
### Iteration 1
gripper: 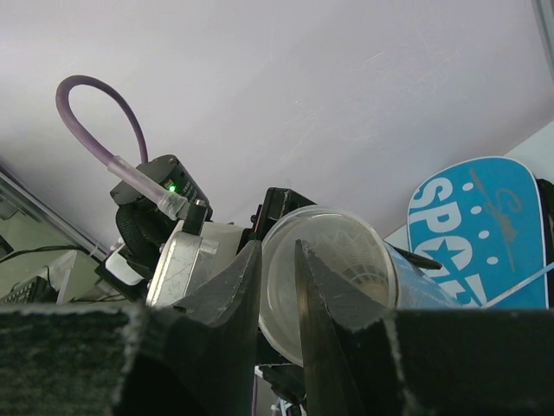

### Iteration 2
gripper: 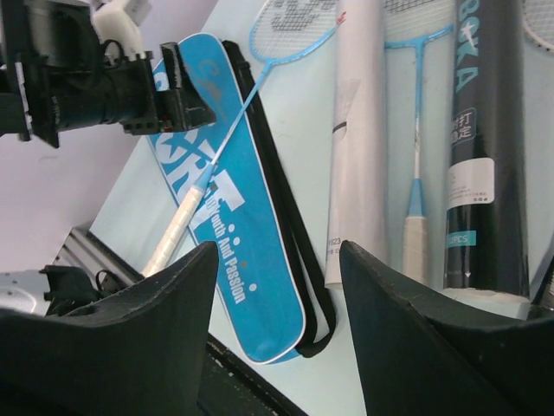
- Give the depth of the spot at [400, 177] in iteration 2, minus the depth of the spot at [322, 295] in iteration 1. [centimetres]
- 32.2cm

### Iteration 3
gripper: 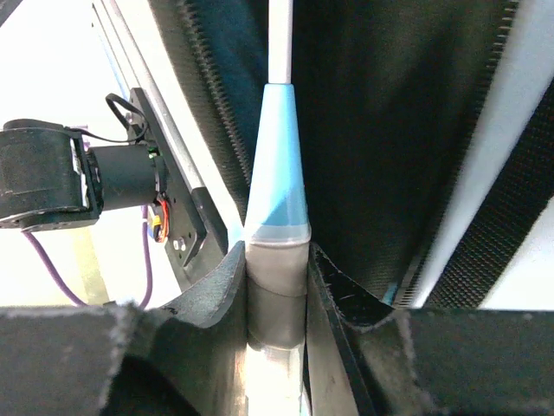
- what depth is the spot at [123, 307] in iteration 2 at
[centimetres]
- 7.8cm
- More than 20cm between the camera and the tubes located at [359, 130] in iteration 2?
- yes
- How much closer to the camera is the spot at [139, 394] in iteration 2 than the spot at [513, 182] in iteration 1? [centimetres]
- 55.7cm
